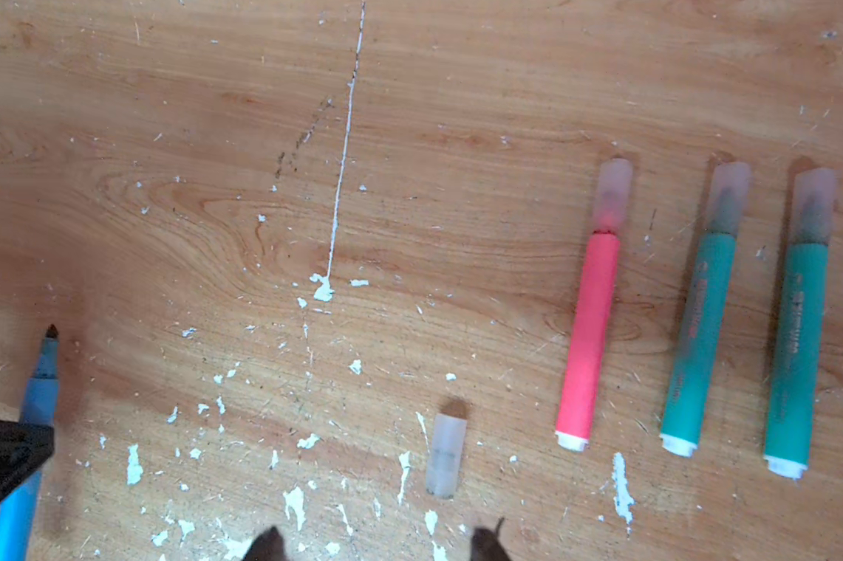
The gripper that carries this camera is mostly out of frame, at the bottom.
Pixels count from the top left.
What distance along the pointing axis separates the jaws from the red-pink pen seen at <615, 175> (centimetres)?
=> 19.1
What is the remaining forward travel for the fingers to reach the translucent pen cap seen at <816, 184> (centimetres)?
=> 16.6
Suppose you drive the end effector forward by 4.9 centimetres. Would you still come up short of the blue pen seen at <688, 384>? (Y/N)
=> Y
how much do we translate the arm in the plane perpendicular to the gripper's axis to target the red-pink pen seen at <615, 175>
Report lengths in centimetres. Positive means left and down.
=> [-12.9, -1.4]
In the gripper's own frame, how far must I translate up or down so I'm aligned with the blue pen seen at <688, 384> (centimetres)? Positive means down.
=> 5.6
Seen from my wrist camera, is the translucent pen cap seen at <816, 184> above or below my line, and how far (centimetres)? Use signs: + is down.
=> -1.6
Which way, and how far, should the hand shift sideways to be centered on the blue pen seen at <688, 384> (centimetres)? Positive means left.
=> -14.6
